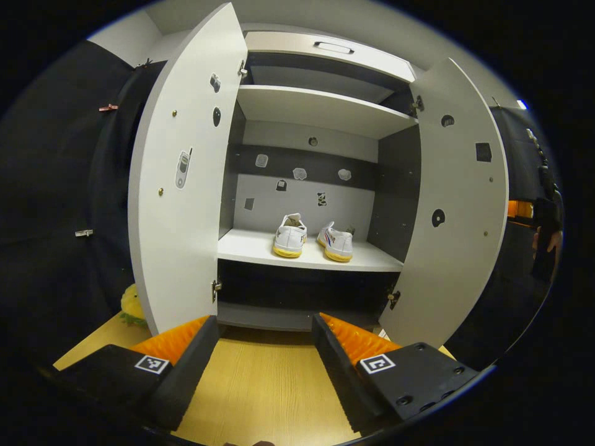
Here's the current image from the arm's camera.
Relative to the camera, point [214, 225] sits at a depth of 36 cm.
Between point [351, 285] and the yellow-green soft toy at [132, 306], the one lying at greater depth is point [351, 285].
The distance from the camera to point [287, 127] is 61 cm.
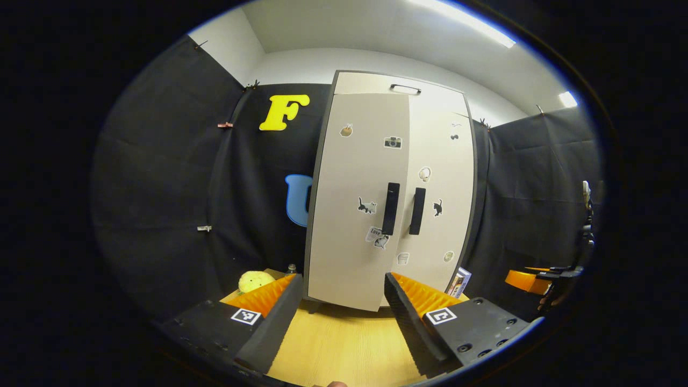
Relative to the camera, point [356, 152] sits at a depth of 42 cm.
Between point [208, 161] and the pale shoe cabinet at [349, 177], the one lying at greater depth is point [208, 161].
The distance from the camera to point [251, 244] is 89 cm.
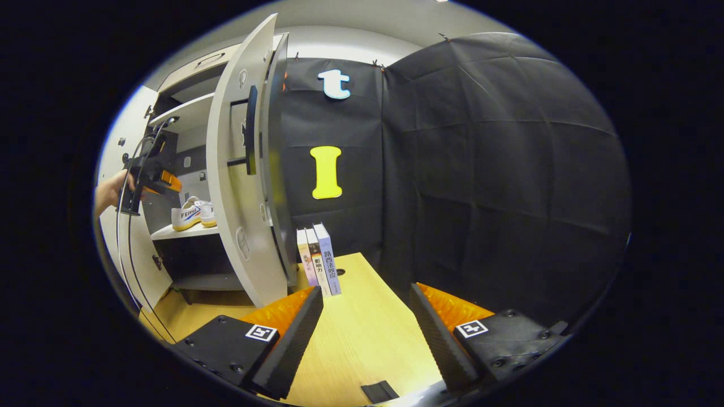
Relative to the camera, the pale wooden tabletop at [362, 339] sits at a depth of 34 cm.
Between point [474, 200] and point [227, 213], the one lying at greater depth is point [474, 200].
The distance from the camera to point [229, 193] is 18 cm.
